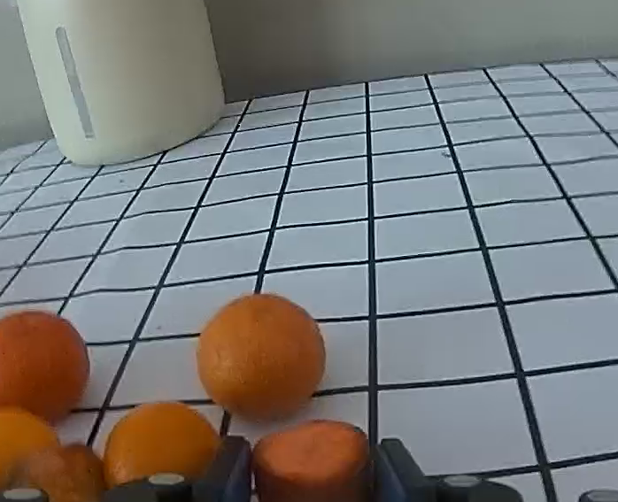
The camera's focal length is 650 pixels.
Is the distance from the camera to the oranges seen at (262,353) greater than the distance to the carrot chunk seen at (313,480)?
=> yes
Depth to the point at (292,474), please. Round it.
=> I'd say 13 centimetres.
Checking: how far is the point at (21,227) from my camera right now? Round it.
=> The depth is 39 centimetres.
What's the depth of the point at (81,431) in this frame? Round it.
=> 21 centimetres from the camera.
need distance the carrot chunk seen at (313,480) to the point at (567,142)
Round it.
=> About 29 centimetres, straight-line.
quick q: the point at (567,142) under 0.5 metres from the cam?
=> yes
